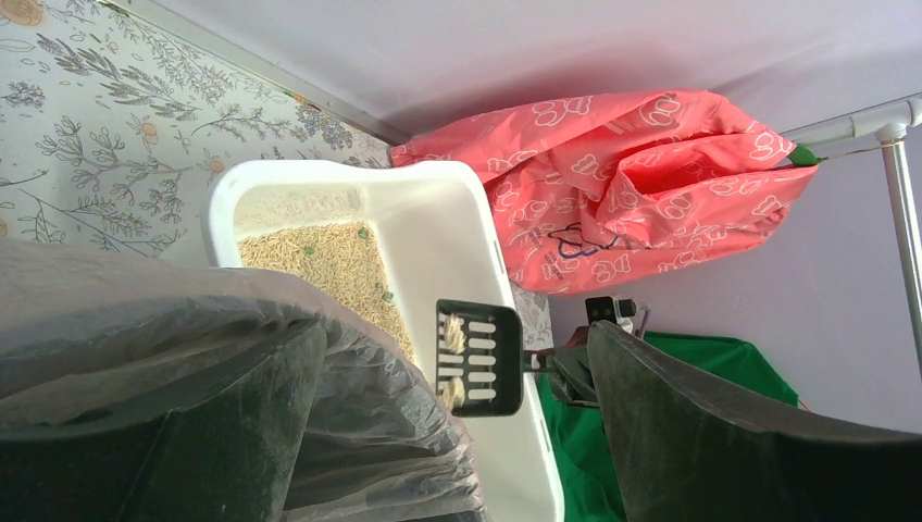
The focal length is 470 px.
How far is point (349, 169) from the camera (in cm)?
35.2
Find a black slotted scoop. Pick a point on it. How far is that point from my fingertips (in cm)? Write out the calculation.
Where the fingertips would meet: pixel (456, 324), depth ≈ 14.9 cm
Black slotted scoop: pixel (488, 367), depth ≈ 42.7 cm
Ahead = object depth - fingertip depth = 42.7 - 14.9 = 27.8 cm
Right of the fingertips ≈ 2.5 cm
Down from the fingertips ≈ 7.4 cm
Total distance = sqrt(ahead^2 + right^2 + down^2) = sqrt(27.8^2 + 2.5^2 + 7.4^2) = 28.9 cm
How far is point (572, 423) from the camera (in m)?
0.829
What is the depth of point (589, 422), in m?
0.831
